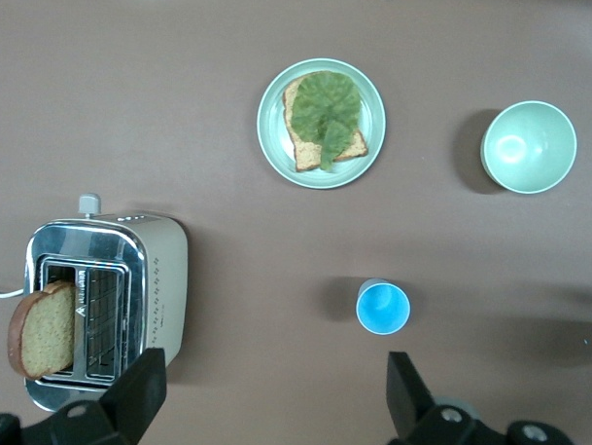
Query: Tell me how far into the scene the toaster at x=108, y=297 sits, measured from the camera.
A. 51.6 cm B. 30.5 cm C. 10.7 cm D. 18.0 cm
Result: A
Query: Could you tell me how far apart the toaster at x=108, y=297 and the point at x=442, y=416 really are?
A. 23.7 cm B. 51.3 cm C. 110.9 cm
Result: B
Query: Given 40 cm, is the point at x=3, y=406 nearer the camera than that?
A. Yes B. No
Result: B
Query: By what amount is the point at x=575, y=33 deeper than the point at x=442, y=416?
A. 48.7 cm B. 26.0 cm
Result: A
